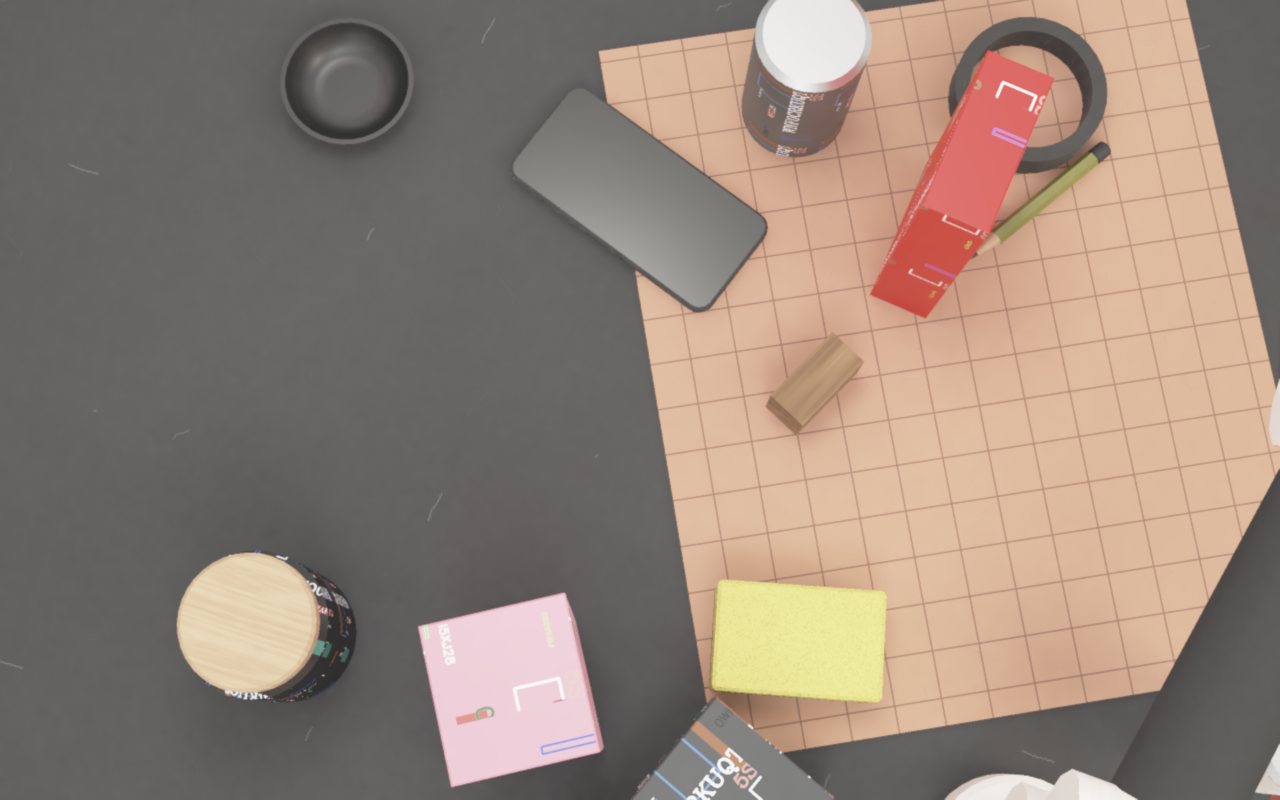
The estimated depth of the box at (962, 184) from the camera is 35in.
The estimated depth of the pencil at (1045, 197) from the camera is 43in.
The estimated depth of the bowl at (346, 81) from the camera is 43in.
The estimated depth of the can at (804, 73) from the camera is 39in.
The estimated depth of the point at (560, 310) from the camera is 42in.
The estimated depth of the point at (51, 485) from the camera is 42in.
